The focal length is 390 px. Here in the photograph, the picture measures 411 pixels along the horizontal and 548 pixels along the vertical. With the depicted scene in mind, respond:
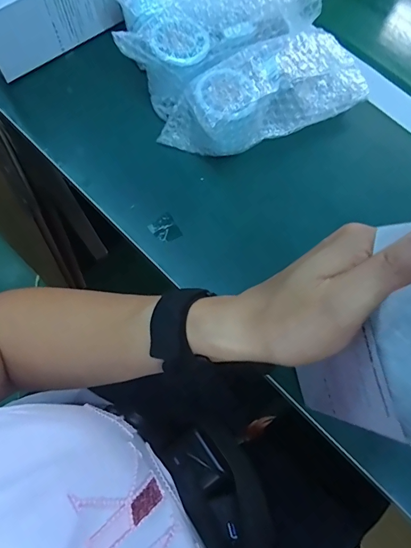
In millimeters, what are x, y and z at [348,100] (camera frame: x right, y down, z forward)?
(148, -180, 404)

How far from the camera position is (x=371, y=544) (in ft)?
2.28

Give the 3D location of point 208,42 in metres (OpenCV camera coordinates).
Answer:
(0.003, -0.219, 0.370)

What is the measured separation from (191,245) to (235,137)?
0.357ft

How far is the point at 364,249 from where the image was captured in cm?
18.7

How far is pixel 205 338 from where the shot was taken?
8.77 inches

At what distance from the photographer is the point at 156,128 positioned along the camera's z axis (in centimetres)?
41.5

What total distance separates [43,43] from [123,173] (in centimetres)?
16.3

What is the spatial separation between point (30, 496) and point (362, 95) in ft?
1.44

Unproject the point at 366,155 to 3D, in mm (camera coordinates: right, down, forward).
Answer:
(166, -123, 402)

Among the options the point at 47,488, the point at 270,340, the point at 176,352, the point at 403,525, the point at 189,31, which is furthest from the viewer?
the point at 403,525

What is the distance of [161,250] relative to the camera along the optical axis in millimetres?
374

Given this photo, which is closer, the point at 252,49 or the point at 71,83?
the point at 252,49

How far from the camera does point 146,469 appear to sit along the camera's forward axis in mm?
213

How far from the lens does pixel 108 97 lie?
1.393ft

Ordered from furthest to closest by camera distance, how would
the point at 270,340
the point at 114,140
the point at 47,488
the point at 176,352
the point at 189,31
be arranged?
1. the point at 114,140
2. the point at 189,31
3. the point at 176,352
4. the point at 270,340
5. the point at 47,488

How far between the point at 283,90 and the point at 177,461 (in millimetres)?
368

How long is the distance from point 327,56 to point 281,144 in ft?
0.32

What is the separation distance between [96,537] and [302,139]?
37.8cm

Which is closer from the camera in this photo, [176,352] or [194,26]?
[176,352]

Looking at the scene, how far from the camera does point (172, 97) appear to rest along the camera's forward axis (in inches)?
15.44

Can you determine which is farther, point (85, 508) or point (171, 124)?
point (171, 124)

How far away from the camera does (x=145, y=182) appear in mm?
399
